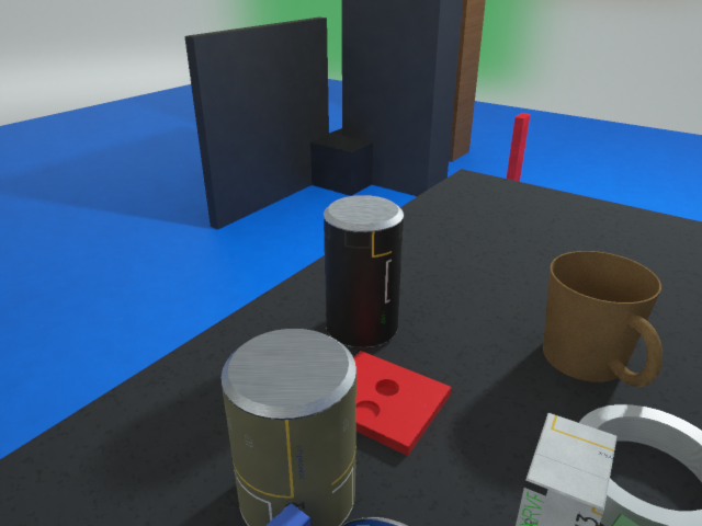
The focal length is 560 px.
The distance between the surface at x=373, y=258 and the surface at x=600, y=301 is 0.173 m.
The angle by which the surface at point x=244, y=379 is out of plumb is 90°.
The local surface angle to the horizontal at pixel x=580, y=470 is 0°.
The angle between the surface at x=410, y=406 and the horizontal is 0°.
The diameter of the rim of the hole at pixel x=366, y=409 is 0.020 m.
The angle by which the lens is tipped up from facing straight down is 61°.
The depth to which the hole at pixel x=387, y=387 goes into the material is 0.007 m.
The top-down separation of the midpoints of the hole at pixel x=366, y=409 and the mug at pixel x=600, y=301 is 0.204 m.
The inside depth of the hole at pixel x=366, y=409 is 0.003 m.
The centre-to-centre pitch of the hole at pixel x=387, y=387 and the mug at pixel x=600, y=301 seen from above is 0.181 m.
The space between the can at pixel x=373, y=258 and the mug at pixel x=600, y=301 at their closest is 0.122 m.
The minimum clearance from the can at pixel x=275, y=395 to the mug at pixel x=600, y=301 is 0.199 m.
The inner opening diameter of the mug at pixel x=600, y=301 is 0.080 m.
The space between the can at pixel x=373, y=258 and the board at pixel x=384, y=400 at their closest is 0.009 m.
